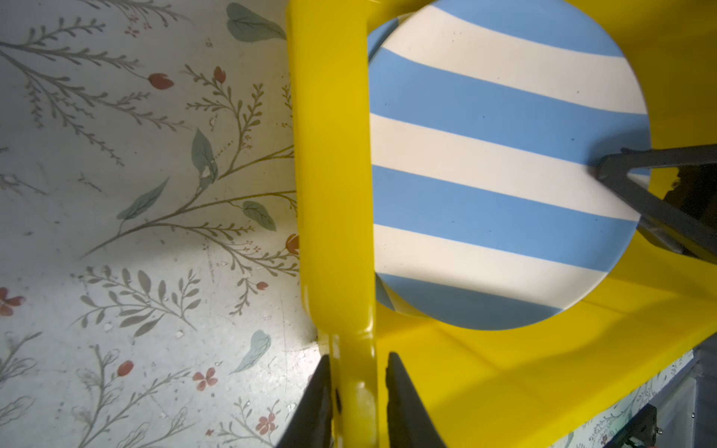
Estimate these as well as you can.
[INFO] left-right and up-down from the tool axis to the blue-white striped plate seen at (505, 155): 0.092 metres right, then 0.053 metres up.
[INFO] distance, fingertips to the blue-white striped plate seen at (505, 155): 0.142 metres.
